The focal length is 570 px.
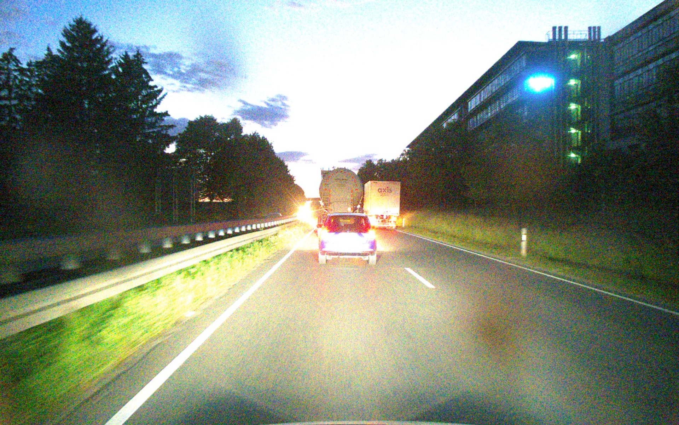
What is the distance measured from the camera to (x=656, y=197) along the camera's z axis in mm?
32627

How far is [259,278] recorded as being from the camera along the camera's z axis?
12.7 metres

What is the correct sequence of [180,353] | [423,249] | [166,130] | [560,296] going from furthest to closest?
[166,130] → [423,249] → [560,296] → [180,353]

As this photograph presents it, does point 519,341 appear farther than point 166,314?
No

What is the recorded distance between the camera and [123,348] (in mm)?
5887

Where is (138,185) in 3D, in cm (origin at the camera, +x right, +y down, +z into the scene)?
(-2363, -259, 6524)

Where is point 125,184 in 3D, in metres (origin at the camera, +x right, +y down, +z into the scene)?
(-22.03, -2.33, 57.37)

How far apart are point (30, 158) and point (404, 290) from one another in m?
49.9

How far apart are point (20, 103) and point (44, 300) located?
223ft

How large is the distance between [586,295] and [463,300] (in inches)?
108

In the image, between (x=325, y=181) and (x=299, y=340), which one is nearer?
(x=299, y=340)

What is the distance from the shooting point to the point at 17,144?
5197 cm

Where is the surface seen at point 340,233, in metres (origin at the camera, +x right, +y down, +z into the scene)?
(-0.14, 0.62, 15.33)

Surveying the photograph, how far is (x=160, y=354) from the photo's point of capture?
6.07m

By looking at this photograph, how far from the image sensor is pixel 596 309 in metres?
9.38

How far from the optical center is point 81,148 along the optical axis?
52.9 meters

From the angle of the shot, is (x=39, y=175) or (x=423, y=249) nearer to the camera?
(x=423, y=249)

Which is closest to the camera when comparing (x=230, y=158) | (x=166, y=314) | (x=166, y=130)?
(x=166, y=314)

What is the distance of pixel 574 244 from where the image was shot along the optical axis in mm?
20040

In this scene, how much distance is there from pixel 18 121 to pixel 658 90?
187ft

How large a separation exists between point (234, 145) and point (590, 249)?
64.0 metres

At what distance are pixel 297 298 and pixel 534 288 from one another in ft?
17.1

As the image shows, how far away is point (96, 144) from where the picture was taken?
52934 mm
